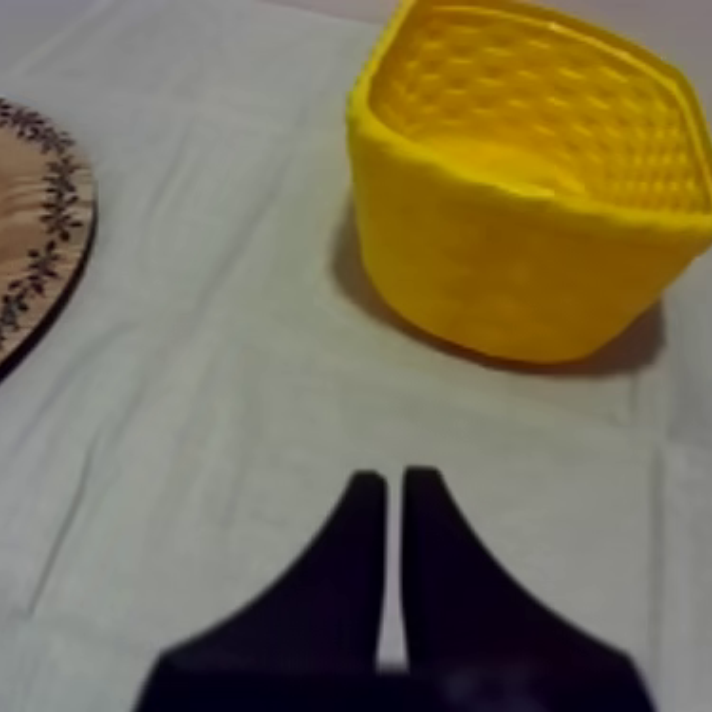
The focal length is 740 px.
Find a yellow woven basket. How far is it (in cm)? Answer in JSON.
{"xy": [568, 226], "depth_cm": 27.8}
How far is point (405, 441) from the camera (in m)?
0.316
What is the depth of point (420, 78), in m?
0.427
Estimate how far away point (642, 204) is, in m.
0.404
